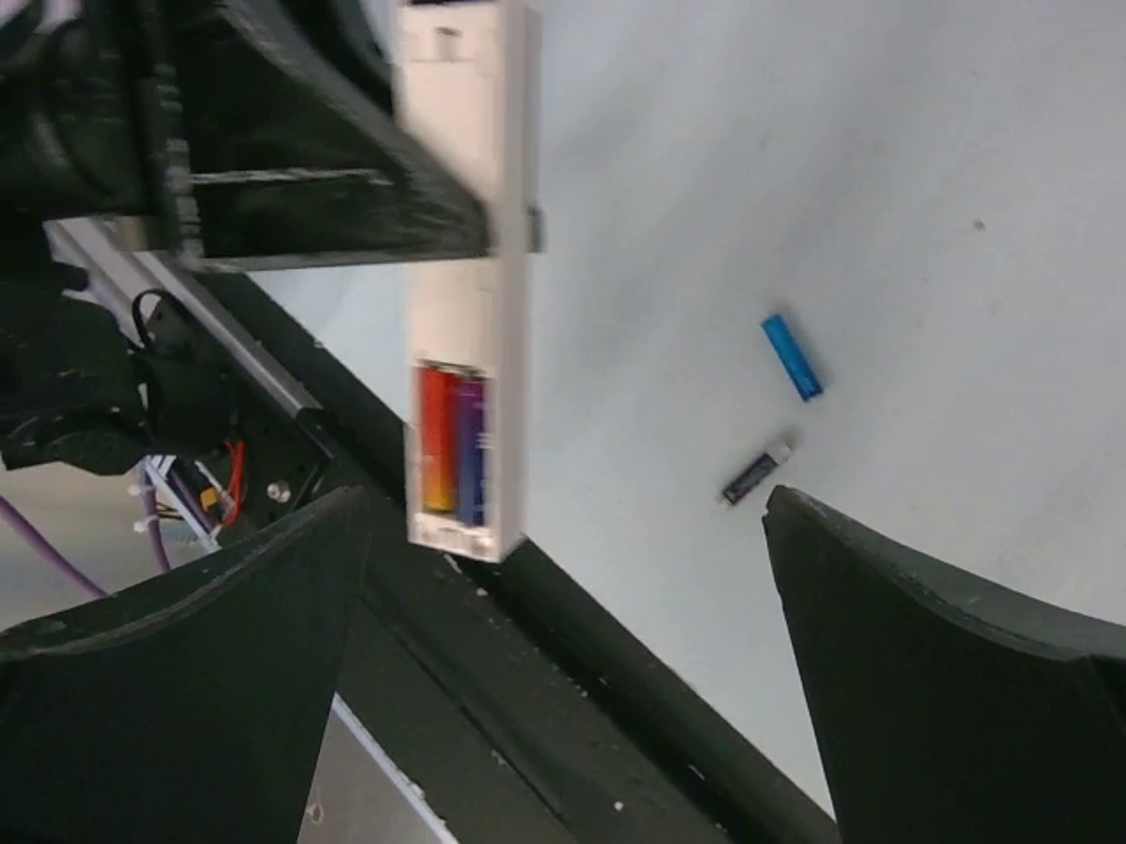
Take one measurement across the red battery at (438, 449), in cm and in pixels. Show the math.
Physical span ≈ 4.4 cm
Edges: (438, 366), (438, 512)
Span in pixels = 512 - 366 = 146 px
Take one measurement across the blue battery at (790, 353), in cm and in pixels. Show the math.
Physical span ≈ 4.3 cm
Edges: (769, 317), (814, 396)
Span in pixels = √((814 - 769)² + (396 - 317)²) = 91 px
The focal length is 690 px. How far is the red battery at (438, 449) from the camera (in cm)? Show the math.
Distance = focal length × physical span / span in pixels = 690 × 4.4 / 146 = 20.8 cm
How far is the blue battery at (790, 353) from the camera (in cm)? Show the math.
Distance = focal length × physical span / span in pixels = 690 × 4.3 / 91 = 32.6 cm
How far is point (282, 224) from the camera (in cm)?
18.7
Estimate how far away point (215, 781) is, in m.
0.09
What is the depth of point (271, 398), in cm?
45.4
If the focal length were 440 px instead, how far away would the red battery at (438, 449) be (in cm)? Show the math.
Distance = focal length × physical span / span in pixels = 440 × 4.4 / 146 = 13.3 cm
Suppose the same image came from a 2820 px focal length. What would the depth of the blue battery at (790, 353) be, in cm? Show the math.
Distance = focal length × physical span / span in pixels = 2820 × 4.3 / 91 = 133.3 cm
